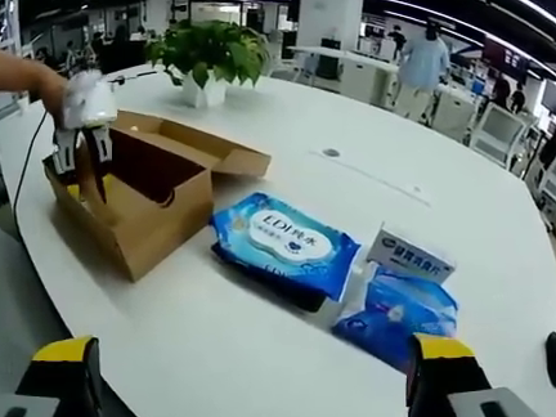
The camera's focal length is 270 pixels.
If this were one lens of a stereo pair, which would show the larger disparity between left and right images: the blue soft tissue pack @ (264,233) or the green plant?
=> The blue soft tissue pack
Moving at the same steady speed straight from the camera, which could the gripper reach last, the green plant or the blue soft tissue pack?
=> The green plant
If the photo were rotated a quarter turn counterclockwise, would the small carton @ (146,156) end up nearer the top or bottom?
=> Bottom
